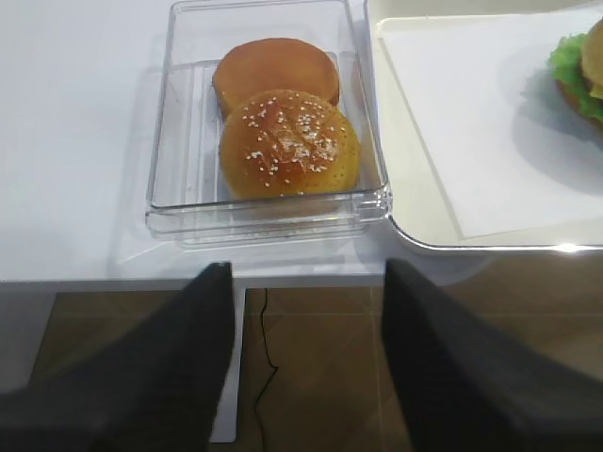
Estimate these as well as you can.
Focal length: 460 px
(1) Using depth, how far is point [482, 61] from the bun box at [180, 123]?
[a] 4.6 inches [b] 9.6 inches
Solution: b
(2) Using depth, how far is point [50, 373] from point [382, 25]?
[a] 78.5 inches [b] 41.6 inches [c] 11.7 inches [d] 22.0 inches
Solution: b
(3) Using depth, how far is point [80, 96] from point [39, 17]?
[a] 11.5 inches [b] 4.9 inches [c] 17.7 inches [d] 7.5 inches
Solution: b
